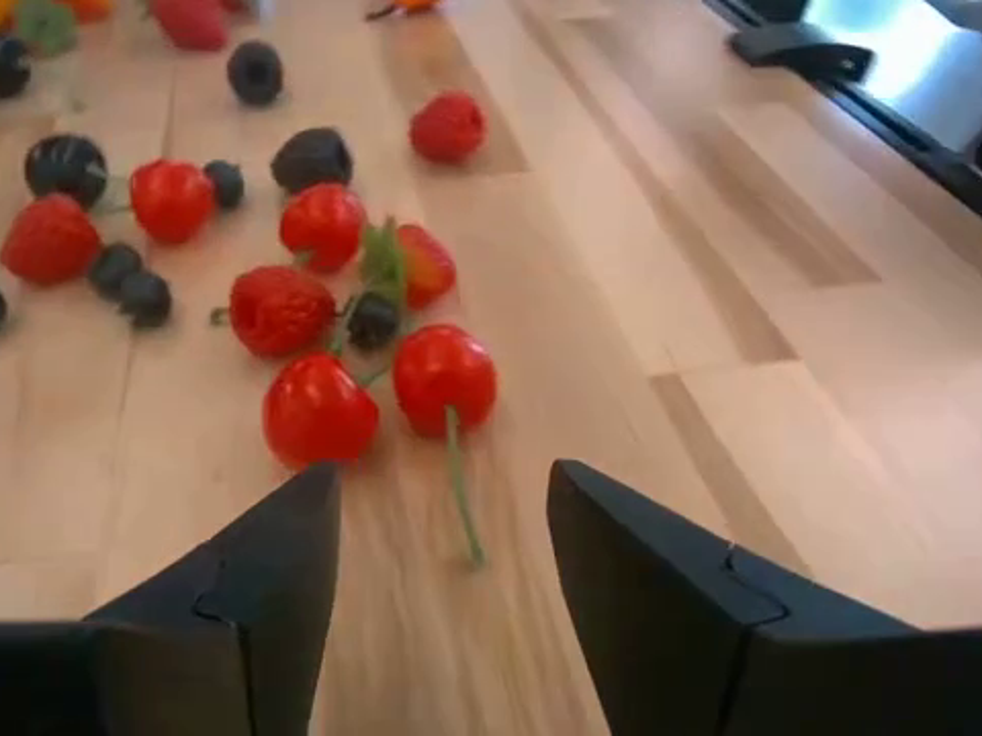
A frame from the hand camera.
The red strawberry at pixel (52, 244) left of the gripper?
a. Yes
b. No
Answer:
a
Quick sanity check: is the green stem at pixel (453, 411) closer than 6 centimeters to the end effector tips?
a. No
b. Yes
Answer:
b
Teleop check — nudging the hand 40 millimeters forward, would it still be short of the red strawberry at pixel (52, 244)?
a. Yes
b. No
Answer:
a
